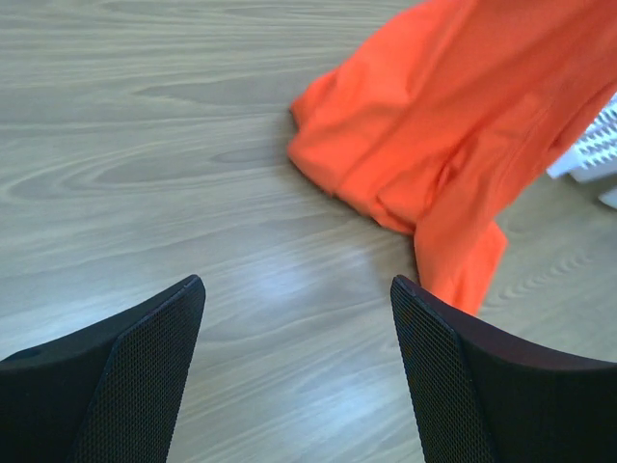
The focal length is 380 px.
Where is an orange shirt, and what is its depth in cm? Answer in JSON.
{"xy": [453, 108], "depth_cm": 33.0}
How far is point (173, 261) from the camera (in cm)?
30.4
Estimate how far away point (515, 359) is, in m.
0.067
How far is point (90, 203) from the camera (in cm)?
29.3
